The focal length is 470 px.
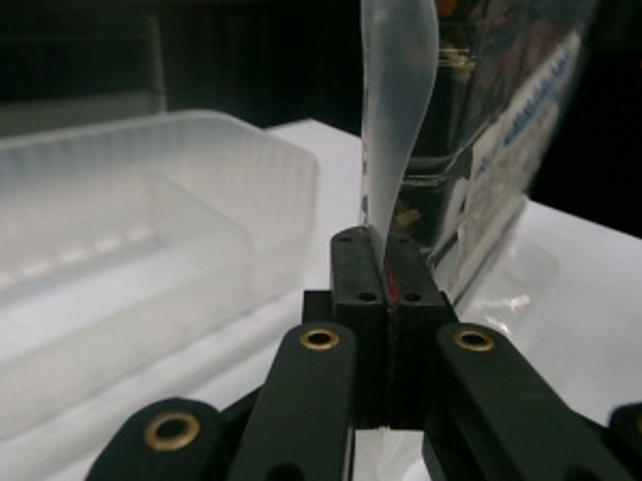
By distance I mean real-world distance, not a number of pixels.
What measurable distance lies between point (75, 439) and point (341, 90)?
1.335 metres

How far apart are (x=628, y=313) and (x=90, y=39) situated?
1685 millimetres

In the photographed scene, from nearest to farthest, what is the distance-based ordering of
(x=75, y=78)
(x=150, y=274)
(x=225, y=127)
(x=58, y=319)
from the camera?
1. (x=58, y=319)
2. (x=150, y=274)
3. (x=225, y=127)
4. (x=75, y=78)

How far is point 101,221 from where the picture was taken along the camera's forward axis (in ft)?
1.114

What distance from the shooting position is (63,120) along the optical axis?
156.3 cm

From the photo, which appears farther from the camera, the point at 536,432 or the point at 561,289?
the point at 561,289

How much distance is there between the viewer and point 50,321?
28.6 centimetres

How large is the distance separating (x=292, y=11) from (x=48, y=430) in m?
1.459

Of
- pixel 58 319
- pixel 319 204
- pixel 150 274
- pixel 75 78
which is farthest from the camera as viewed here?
pixel 75 78

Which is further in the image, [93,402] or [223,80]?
[223,80]

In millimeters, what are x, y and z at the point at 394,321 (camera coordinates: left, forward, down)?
(-13, 79, 14)

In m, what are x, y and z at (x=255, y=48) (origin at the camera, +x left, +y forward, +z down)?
(0.302, 2.154, -0.895)

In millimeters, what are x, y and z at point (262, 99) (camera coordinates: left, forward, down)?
(299, 2369, -720)

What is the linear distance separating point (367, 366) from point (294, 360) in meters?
0.020

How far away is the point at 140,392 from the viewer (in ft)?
0.812

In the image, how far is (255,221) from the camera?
14.35 inches

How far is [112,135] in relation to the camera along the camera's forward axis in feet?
1.062

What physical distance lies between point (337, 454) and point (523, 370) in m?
0.029

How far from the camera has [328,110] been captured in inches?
58.40

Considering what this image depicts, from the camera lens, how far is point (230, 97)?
2221mm

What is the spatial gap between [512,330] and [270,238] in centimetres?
18.6

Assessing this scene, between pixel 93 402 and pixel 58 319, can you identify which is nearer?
pixel 93 402

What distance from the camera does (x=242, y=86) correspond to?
7.359ft
